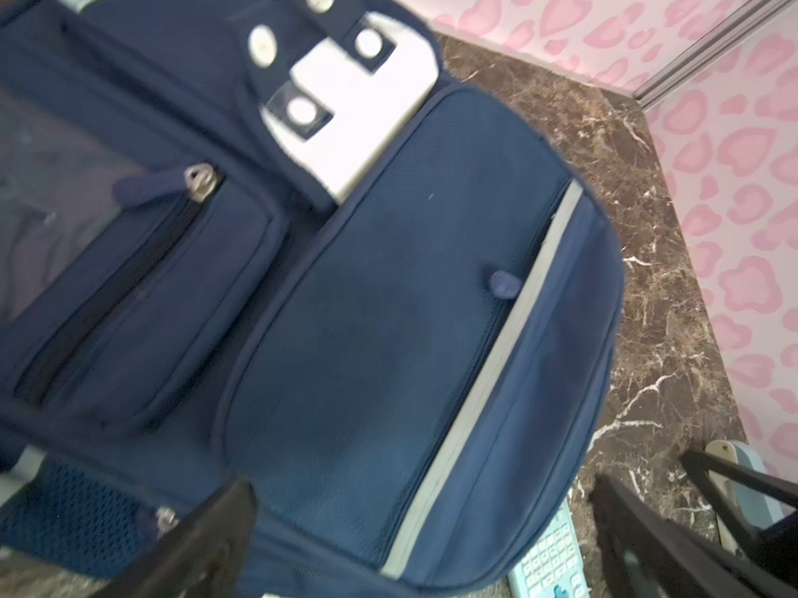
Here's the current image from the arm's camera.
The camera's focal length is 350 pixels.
Operator: If this photo were printed on thin paper and viewed from the printed side, on which side would the calculator at (548,576) be: right or left?
Robot: Right.
Operator: Does the calculator at (548,576) appear somewhere other than left of the photo's centre?
Robot: Yes.
